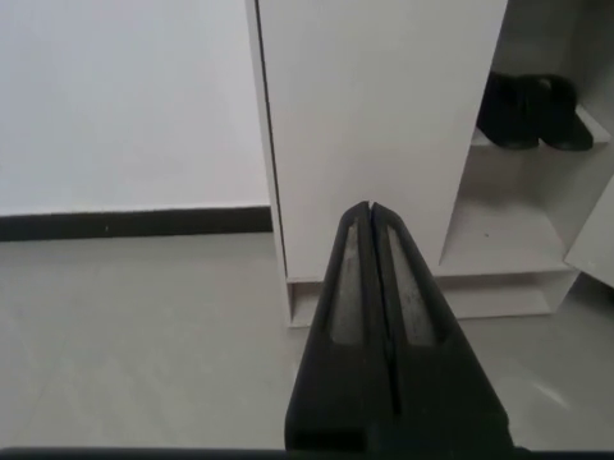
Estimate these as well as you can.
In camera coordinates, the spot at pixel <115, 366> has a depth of 0.756 m.
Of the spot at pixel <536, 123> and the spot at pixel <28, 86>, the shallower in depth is the spot at pixel <536, 123>.
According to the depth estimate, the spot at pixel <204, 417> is 0.688 m from the camera.
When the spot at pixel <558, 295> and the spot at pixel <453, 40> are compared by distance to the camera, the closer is the spot at pixel <453, 40>.
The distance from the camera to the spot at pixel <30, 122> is 0.785 m.
